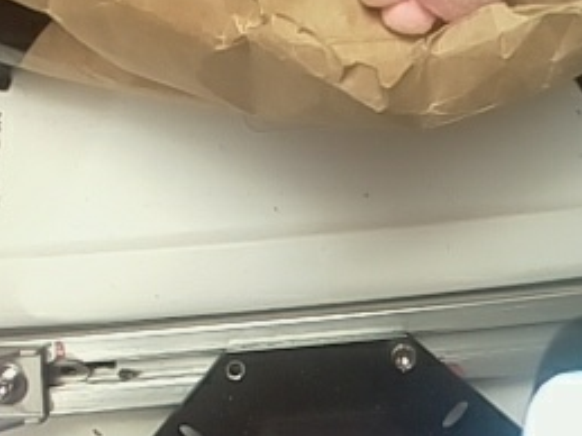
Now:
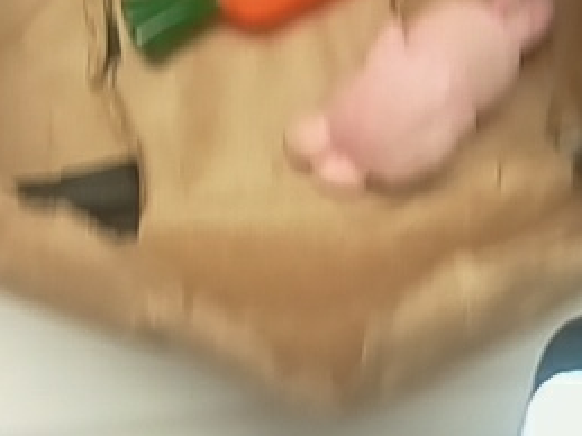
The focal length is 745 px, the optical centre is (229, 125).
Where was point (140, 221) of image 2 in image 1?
hidden
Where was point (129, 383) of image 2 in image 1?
[219, 202]
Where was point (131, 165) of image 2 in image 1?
hidden
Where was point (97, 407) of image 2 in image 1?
[192, 223]
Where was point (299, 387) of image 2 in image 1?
[359, 92]
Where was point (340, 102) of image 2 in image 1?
out of view
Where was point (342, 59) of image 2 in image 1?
out of view
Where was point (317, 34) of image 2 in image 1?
out of view
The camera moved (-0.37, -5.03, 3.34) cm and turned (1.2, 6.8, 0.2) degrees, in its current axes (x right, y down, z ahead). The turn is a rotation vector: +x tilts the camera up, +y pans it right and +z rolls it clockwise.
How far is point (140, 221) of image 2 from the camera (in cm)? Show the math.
Same point in image 1: hidden, so can't triangulate
Depth ≈ 24.8 cm
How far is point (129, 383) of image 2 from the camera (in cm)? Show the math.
Same point in image 1: (219, 202)
Lens distortion: small
Without the rotation = (219, 202) rotated by (-1.2, -6.8, -0.2) degrees = (130, 219)
Shift in y = 219 − 383 = -164 px
Pixels from centre = 219 − 125 = 94 px
Depth = (focal length × move down − pixels from centre × move ahead) ÷ shift = (745 × (-5.03) − 94 × 3.34) ÷ (-164) = (-3747.35 − 313.96) ÷ (-164) = -4061.31 ÷ (-164) = 24.8 cm
